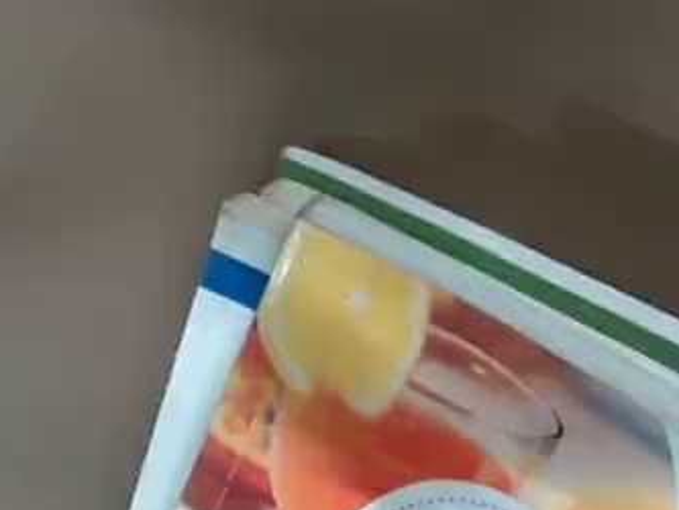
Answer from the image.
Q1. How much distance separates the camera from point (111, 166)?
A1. 8.8 in

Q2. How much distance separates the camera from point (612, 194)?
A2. 6.9 in

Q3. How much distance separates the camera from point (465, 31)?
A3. 7.0 in

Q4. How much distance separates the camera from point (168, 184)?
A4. 8.6 in

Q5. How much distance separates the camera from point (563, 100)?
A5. 6.9 in

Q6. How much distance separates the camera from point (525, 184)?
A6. 7.2 in

